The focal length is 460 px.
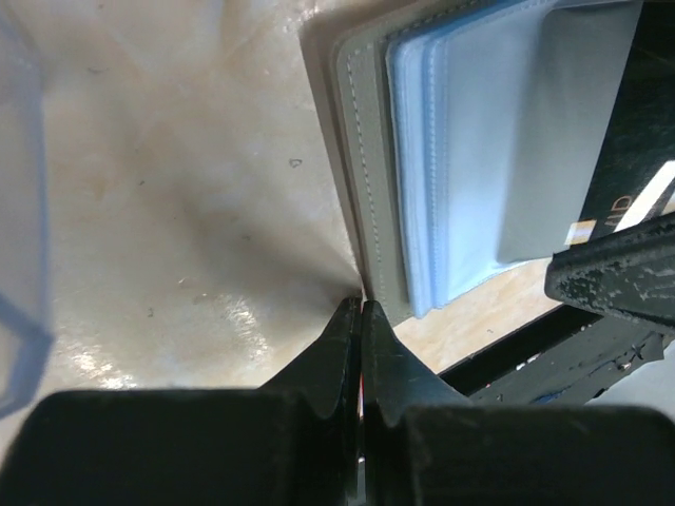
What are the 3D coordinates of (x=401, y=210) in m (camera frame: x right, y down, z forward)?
(0.018, -0.012, 0.126)

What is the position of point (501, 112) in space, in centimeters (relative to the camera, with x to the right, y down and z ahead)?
(4.3, -3.7, 11.7)

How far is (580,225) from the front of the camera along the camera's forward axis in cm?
14.9

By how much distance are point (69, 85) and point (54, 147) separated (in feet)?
0.039

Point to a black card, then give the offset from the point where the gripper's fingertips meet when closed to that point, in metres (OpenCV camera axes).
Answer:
(659,116), offset (0.084, -0.058, -0.026)

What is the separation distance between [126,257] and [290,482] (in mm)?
86

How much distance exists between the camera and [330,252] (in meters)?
0.131

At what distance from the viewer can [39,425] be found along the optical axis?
0.107ft

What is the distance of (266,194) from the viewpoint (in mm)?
110

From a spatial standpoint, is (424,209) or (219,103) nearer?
(219,103)

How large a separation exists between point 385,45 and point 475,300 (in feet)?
0.384

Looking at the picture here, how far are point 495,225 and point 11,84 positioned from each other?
12.5 centimetres

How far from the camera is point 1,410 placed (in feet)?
0.378

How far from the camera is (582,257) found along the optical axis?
0.330 ft

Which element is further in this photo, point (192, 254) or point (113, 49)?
point (192, 254)

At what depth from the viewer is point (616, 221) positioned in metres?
0.147

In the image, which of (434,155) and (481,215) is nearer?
(434,155)

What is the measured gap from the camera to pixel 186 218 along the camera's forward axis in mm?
105
